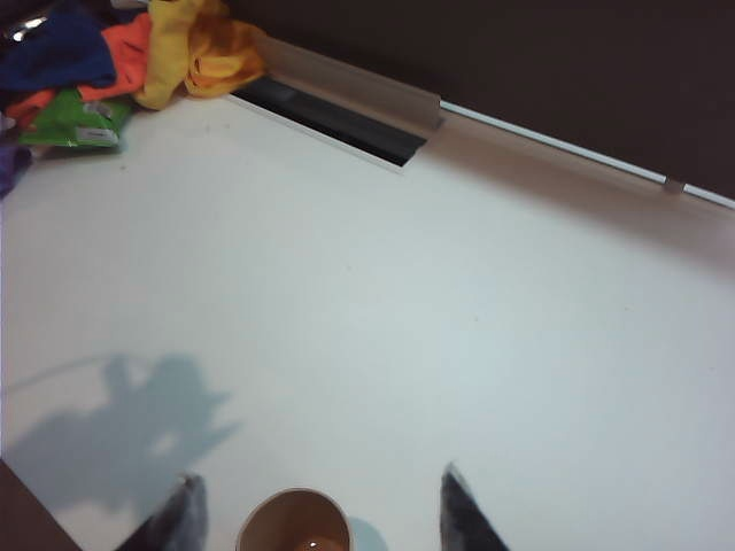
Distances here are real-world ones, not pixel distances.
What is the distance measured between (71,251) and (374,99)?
0.482 metres

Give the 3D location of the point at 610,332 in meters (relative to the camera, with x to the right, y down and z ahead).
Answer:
(0.250, 0.062, 0.555)

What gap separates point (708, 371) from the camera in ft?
1.706

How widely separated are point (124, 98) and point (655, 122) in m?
0.770

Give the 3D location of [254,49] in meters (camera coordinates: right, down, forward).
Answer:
(-0.204, -0.382, 0.895)

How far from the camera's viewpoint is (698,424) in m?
0.490

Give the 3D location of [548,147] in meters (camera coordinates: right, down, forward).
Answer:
(0.246, -0.179, 0.740)

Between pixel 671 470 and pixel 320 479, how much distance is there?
0.314m

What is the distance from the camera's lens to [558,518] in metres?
0.450

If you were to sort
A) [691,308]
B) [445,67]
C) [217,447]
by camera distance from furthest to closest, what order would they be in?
[445,67] → [691,308] → [217,447]

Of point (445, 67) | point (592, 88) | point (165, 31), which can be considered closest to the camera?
point (592, 88)

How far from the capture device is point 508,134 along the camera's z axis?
765mm

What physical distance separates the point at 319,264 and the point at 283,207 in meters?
0.119

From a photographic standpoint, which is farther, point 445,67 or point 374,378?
point 445,67

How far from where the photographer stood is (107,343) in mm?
596

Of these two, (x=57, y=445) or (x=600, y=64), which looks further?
(x=600, y=64)

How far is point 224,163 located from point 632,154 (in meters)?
0.557

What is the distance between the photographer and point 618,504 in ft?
1.487

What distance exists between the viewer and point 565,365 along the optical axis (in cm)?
53.6

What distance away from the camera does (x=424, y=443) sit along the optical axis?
49.8 centimetres

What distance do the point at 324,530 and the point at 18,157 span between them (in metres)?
0.731

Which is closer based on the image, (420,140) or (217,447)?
(217,447)

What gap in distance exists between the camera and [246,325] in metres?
0.597
